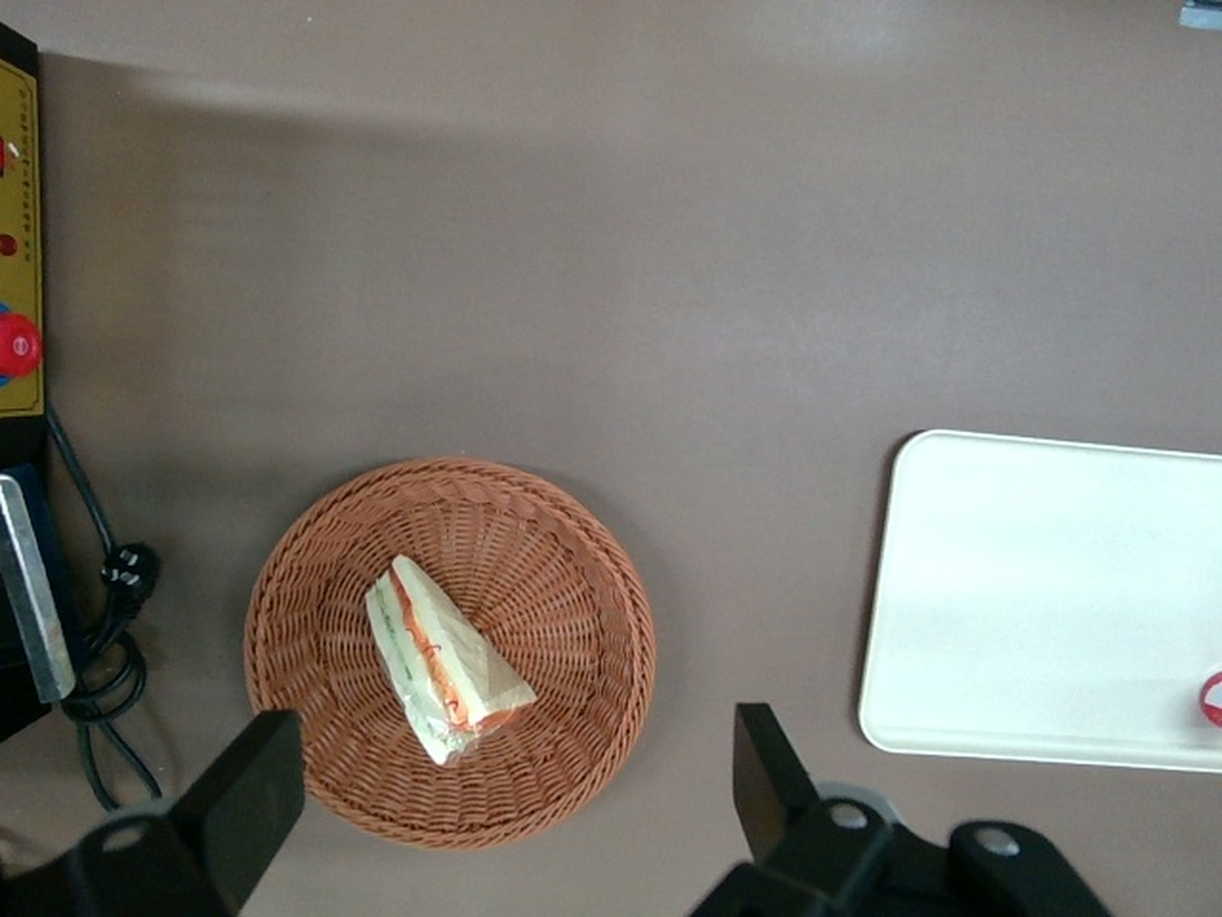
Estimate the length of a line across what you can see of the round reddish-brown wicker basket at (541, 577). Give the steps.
Real size: about 29.2 cm
Edges: (345, 486), (563, 816)
Size in pixels = sqrt((563 - 345)^2 + (816 - 486)^2) = 396 px
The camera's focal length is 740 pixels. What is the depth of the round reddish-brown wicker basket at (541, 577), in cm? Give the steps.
Depth = focal length * real size / size in pixels = 740 * 29.2 / 396 = 54.6 cm
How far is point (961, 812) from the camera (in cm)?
62.2
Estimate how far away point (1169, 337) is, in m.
0.582
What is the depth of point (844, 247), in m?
0.564
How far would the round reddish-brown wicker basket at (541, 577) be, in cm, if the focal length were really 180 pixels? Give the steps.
Depth = focal length * real size / size in pixels = 180 * 29.2 / 396 = 13.3 cm
